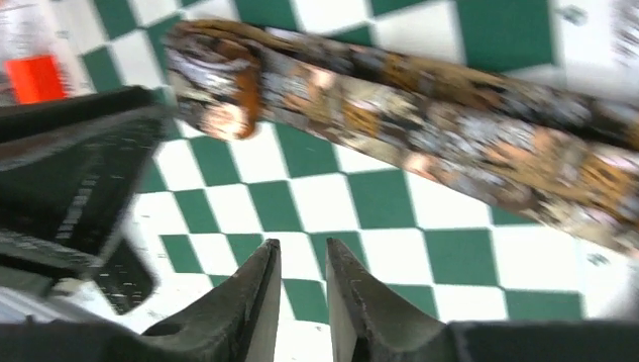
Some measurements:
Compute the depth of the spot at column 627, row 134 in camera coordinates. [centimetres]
17.1
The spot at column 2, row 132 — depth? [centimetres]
19.3
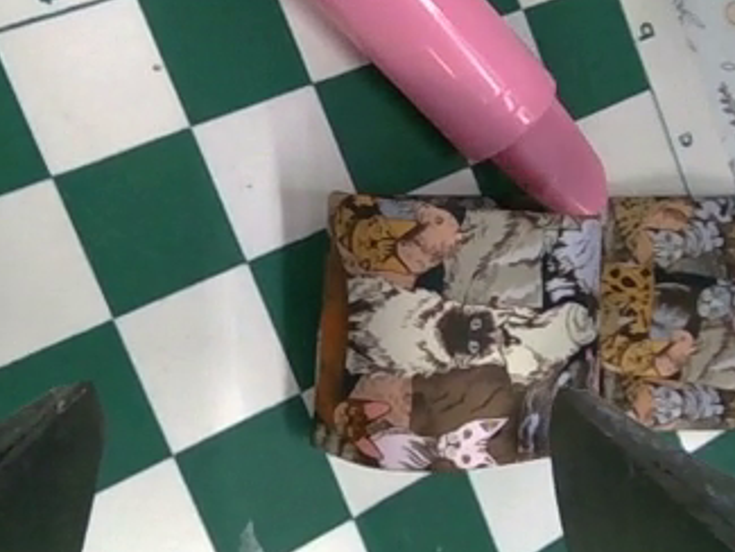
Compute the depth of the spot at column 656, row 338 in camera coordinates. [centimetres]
29.3
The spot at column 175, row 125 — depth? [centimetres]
24.5
